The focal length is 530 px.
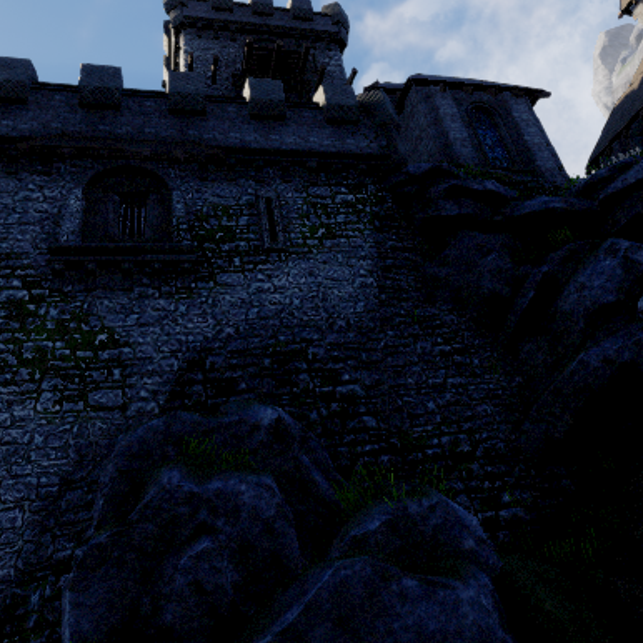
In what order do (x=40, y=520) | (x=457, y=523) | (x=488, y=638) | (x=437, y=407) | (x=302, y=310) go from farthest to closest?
(x=302, y=310) > (x=437, y=407) > (x=40, y=520) > (x=457, y=523) > (x=488, y=638)

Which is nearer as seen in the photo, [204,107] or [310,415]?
[310,415]

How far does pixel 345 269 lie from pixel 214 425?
779 cm

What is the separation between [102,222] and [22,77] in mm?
5934

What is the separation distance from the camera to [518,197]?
19657 mm

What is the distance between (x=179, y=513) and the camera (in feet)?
32.8

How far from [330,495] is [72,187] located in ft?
41.1

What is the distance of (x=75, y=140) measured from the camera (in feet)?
55.1

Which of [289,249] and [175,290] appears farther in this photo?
[289,249]

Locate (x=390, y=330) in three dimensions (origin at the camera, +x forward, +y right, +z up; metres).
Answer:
(17.05, 2.19, -0.20)

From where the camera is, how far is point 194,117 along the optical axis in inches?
745

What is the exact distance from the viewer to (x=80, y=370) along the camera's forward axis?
1444cm

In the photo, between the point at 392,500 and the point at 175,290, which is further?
the point at 175,290

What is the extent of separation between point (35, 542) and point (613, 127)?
101 ft

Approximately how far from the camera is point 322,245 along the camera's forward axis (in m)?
18.1

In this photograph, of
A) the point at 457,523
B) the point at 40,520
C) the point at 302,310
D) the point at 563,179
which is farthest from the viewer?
the point at 563,179

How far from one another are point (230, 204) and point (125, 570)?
1177 centimetres

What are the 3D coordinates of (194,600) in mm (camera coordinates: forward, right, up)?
(9206, -2078, -4475)

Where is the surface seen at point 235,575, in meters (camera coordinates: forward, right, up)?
(9.51, -1.45, -4.22)

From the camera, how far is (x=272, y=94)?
19.7 m

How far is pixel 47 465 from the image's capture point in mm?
13282

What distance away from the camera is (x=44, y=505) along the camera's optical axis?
1292cm

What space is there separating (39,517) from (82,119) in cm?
1262
